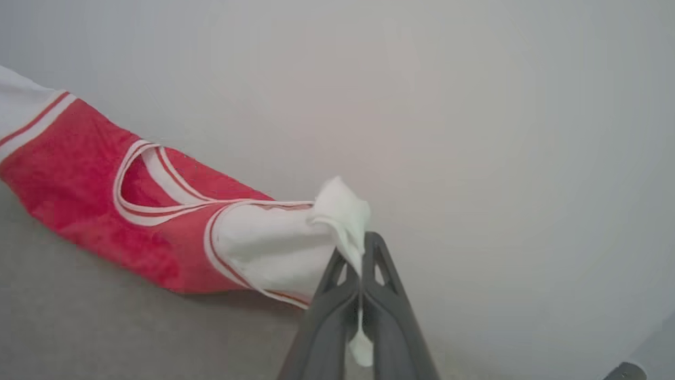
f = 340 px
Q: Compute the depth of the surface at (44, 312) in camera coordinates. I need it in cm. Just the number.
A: 23.2
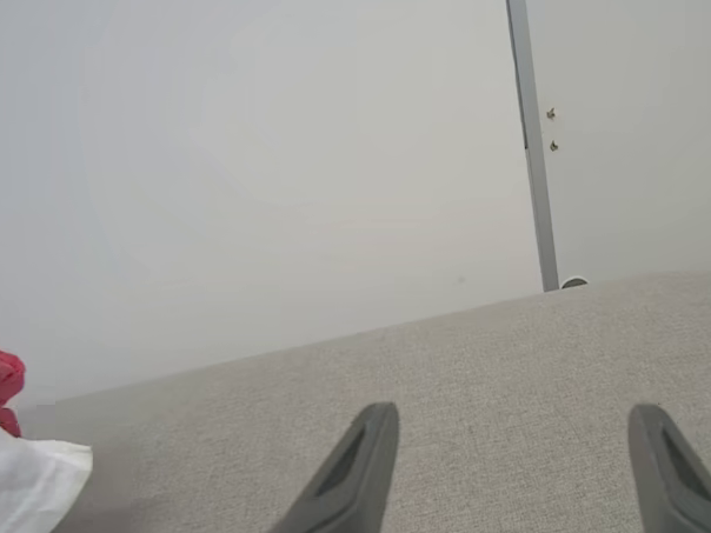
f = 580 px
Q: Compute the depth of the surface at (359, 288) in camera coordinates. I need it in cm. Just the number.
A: 71.6
